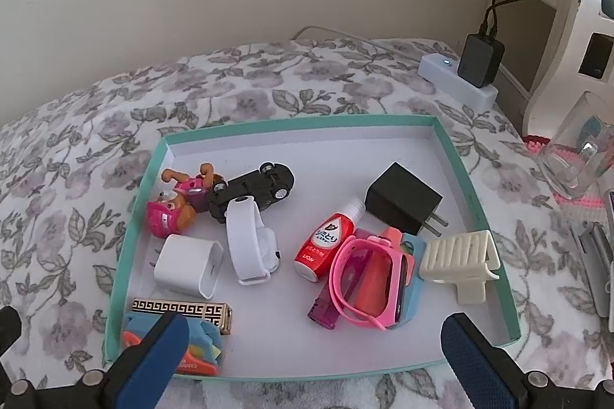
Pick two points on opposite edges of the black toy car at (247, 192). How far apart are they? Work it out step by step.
Actual span ≈ 7.5 cm
Edges: (207, 208), (292, 175)
Apparent span = √((292 - 207)² + (208 - 175)²) = 91 px
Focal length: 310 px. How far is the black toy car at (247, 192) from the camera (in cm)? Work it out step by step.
Distance from the camera = focal length · actual span / apparent span = 310 · 7.5 / 91 = 25.5 cm
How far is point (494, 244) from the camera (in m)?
0.18
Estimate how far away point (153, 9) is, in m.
0.40
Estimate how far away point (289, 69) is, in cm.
40.3
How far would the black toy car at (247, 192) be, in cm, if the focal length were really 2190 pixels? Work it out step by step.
Distance from the camera = focal length · actual span / apparent span = 2190 · 7.5 / 91 = 180.5 cm
